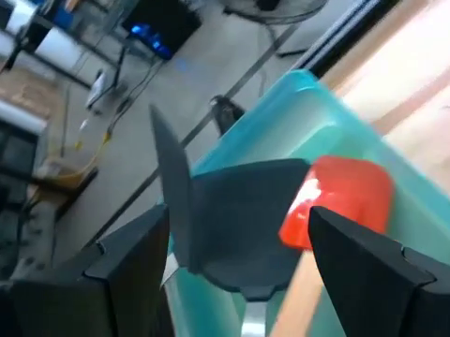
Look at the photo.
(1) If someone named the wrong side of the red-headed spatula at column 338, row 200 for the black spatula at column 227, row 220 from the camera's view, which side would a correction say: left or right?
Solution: Left.
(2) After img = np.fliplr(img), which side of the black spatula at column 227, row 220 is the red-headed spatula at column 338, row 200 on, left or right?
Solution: Left.
